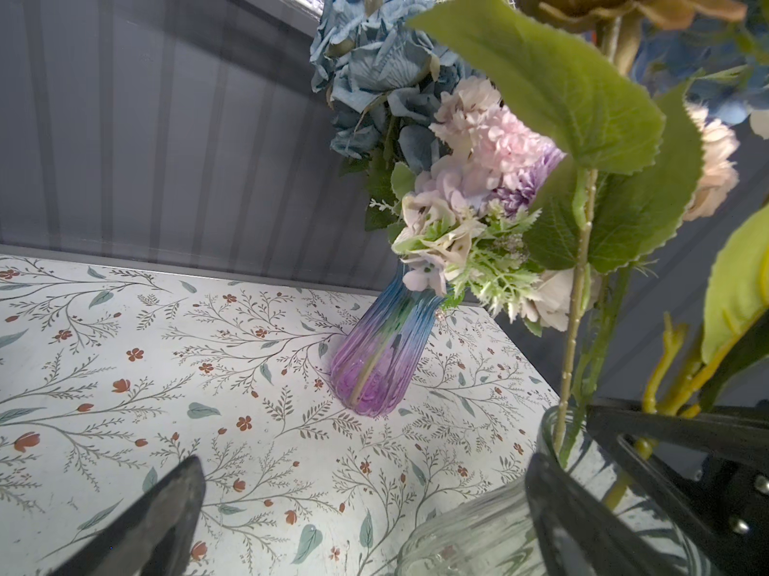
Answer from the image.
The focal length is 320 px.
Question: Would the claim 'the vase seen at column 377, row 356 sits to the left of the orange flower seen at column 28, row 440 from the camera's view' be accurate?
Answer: No.

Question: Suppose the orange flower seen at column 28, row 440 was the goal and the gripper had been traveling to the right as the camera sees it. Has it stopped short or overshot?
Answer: Overshot.

